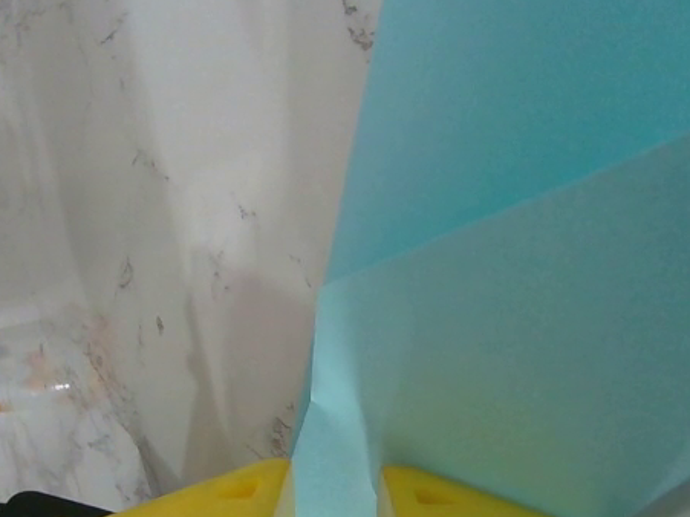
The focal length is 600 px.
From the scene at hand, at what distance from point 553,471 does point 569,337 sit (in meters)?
0.018

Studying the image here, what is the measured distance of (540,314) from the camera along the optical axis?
72mm

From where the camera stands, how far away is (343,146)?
10.3 cm

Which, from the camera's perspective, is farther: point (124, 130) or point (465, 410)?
point (124, 130)

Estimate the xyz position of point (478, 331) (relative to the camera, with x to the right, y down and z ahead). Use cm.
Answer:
(1.7, 1.0, 7.9)

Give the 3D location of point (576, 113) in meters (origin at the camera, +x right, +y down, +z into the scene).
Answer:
(0.026, -0.016, 0.068)

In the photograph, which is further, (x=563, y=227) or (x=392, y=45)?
(x=392, y=45)

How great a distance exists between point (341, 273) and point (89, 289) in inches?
5.53

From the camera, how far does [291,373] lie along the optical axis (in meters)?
0.120

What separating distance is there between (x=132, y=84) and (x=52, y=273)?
0.112m

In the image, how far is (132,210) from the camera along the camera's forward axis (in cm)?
17.4

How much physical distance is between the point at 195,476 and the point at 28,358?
174 mm

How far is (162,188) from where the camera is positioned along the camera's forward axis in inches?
6.22

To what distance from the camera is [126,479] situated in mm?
199

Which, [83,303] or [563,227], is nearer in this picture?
[563,227]

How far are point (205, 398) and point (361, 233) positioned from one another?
75mm

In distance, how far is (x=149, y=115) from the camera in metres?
0.161

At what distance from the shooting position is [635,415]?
66 millimetres

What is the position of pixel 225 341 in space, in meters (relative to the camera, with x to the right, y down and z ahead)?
(-0.028, 0.019, 0.139)

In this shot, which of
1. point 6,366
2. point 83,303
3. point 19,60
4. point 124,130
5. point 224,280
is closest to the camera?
point 224,280

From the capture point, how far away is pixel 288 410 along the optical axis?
122mm

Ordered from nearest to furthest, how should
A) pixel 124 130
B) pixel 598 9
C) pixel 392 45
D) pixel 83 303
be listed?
pixel 598 9
pixel 392 45
pixel 124 130
pixel 83 303

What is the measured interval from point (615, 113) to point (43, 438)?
29.6 cm
